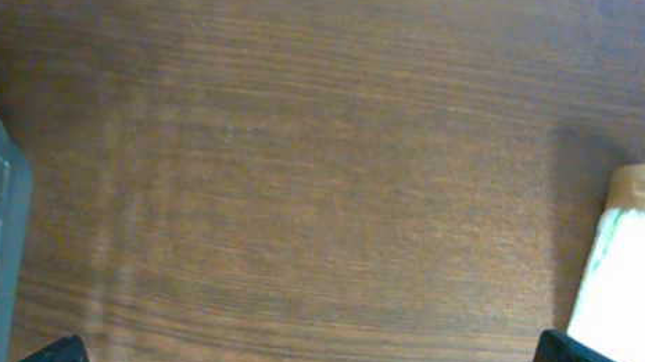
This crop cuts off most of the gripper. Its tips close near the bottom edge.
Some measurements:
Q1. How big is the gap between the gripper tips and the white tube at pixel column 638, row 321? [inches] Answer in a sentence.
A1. The gap from the gripper tips to the white tube at pixel column 638, row 321 is around 9.6 inches.

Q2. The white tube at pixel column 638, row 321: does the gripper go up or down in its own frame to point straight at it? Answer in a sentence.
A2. To aim directly at the white tube at pixel column 638, row 321, the end effector must shift, in its own frame, down.

